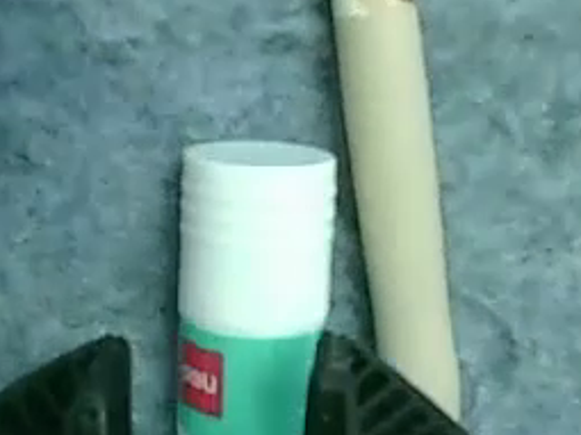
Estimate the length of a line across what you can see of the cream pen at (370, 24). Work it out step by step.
Real size ≈ 1.0 cm
Edge pixels: (336, 29), (418, 19)
Size in pixels = √((418 - 336)² + (29 - 19)²) = 83 px
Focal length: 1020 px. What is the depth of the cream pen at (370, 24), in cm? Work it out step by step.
Distance from the camera = focal length × real size / size in pixels = 1020 × 1.0 / 83 = 12.3 cm
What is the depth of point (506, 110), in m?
0.140
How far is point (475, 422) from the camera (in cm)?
14.8
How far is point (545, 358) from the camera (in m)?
0.146
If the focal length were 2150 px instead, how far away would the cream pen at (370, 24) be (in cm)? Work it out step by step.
Distance from the camera = focal length × real size / size in pixels = 2150 × 1.0 / 83 = 25.9 cm
